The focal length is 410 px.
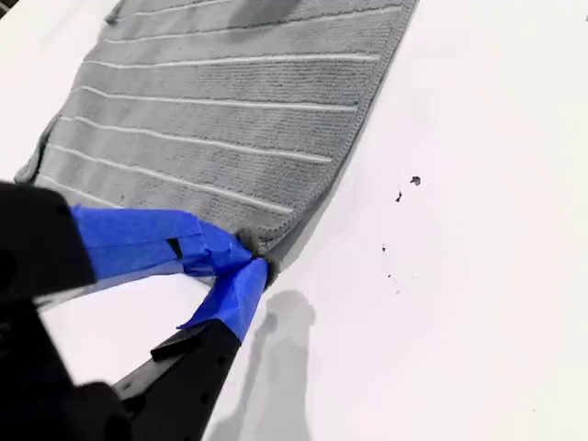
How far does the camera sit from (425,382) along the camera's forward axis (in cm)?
12.3

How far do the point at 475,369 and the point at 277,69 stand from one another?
160 mm

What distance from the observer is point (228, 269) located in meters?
0.12

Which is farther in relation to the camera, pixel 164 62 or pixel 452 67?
pixel 164 62

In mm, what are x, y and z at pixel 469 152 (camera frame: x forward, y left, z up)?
(142, -58, 23)

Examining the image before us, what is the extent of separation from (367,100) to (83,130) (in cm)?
22.1

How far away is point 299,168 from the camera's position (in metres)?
0.18

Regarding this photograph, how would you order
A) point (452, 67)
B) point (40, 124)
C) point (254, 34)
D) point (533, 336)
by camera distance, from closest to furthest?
point (533, 336) → point (452, 67) → point (254, 34) → point (40, 124)

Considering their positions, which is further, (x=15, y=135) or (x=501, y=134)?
(x=15, y=135)

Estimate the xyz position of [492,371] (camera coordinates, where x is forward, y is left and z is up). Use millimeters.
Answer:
(116, -54, -42)

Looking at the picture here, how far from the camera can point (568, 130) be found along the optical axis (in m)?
0.13

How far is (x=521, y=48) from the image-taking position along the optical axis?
145mm

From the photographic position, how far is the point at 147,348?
189mm

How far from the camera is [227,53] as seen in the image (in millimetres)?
239

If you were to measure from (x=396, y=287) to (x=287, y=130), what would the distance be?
89 millimetres

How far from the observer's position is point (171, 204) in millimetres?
206

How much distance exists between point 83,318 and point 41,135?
0.19 meters
